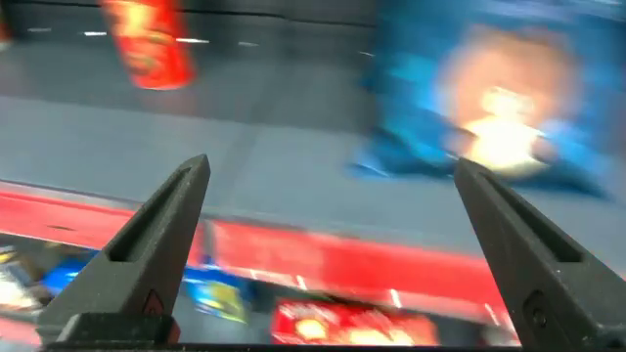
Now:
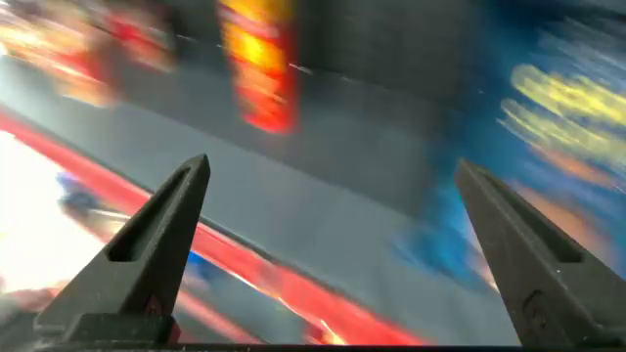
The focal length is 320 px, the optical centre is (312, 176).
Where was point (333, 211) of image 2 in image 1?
[264, 151]
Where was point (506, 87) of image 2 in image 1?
out of view
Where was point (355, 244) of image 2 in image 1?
[300, 175]
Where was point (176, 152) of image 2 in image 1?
[39, 133]
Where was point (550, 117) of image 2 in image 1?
out of view
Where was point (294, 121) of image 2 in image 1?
[196, 80]
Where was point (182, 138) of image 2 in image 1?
[46, 118]
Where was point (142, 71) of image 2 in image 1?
out of view
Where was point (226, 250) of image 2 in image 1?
hidden
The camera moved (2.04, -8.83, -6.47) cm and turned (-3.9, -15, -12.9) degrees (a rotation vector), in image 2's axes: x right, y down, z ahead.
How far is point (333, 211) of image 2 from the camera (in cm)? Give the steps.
Same point in image 1: (264, 151)
Lens distortion: small
Without the rotation = (264, 151) rotated by (3.9, 15, 12.9) degrees = (357, 128)
Shift in y = 128 - 211 = -83 px
Pixels from centre = 128 - 176 = -48 px
Depth = (focal length · move down - pixels from centre · move ahead) / shift = (320 · (-8.83) - (-48) · (-6.47)) / (-83) = (-2825.6 - 310.56) / (-83) = -3136.16 / (-83) = 37.8 cm
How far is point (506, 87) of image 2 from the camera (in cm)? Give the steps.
Same point in image 1: out of view, so can't triangulate
Estimated depth ≈ 25.6 cm
